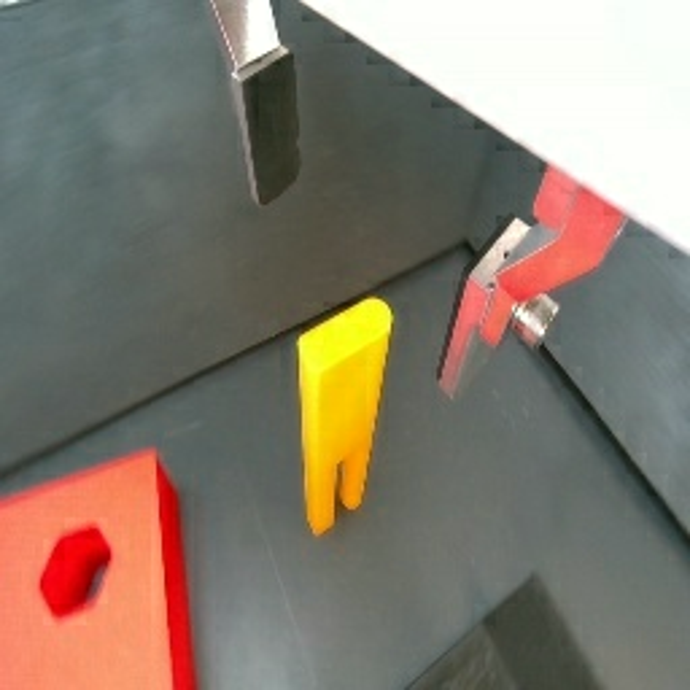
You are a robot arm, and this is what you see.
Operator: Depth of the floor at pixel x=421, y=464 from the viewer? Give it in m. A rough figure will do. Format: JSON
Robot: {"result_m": 0.31}
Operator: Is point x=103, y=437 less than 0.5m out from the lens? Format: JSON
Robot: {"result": true}
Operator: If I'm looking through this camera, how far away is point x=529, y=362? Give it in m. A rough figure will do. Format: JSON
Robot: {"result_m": 0.35}
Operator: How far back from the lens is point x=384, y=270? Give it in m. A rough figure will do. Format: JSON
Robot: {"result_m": 0.37}
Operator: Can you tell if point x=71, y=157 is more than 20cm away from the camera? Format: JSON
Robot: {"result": true}
